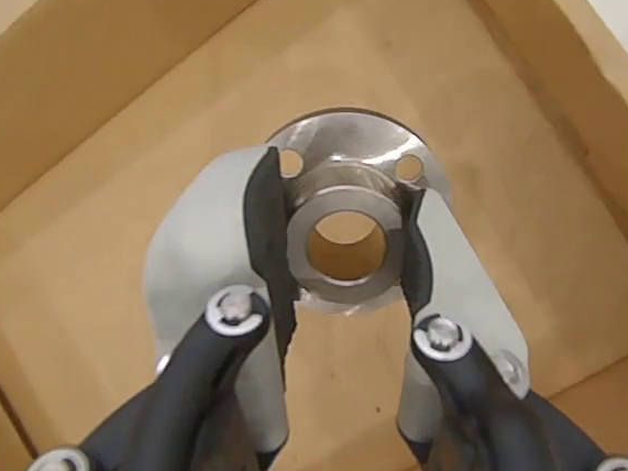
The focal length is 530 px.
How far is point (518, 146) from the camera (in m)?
0.20
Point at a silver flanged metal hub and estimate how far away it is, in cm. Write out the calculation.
Location: (354, 172)
Opposite edges: (350, 108), (381, 305)
Size in the image = √((381 - 350)² + (305 - 108)²) = 199 px
Physical size ≈ 5.1 cm
Depth = focal length · physical size / size in the image = 530 · 5.1 / 199 = 13.6 cm
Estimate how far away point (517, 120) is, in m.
0.20
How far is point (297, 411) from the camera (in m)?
0.23
